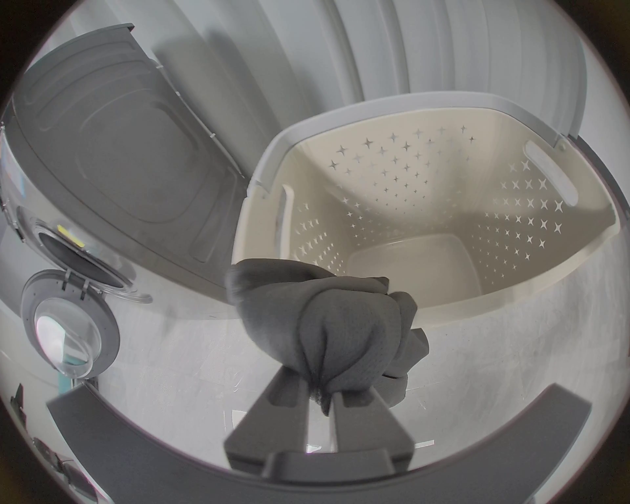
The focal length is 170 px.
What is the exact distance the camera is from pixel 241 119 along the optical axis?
19.66 inches

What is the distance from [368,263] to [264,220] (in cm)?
35.7

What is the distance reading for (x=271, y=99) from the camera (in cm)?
42.7

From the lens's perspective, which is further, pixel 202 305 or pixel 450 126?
pixel 202 305

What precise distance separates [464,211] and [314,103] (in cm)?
60.2

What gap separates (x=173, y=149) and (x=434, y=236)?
0.663 m

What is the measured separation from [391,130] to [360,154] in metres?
0.061

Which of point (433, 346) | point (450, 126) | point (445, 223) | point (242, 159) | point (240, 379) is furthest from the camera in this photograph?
point (242, 159)

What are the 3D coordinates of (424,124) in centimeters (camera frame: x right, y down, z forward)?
(16.4, -19.1, 19.1)

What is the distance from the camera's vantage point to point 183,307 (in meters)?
0.408

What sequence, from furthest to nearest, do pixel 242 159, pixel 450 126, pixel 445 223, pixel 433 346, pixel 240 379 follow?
pixel 242 159 > pixel 240 379 > pixel 445 223 > pixel 433 346 > pixel 450 126

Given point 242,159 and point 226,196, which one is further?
point 242,159

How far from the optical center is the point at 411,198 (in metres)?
0.315

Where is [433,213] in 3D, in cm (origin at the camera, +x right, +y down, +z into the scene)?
(27.5, -8.9, 34.2)

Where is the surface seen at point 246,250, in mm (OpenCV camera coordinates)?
(-54, -1, 129)

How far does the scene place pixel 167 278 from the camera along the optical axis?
0.229 metres

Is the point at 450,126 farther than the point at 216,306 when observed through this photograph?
No

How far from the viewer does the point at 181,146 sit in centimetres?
27.7

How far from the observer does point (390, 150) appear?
23.5 centimetres

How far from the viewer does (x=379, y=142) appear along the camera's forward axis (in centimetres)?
22.7

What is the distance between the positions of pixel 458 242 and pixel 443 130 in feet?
1.018

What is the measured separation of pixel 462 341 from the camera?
279mm

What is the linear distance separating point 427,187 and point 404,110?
0.522ft
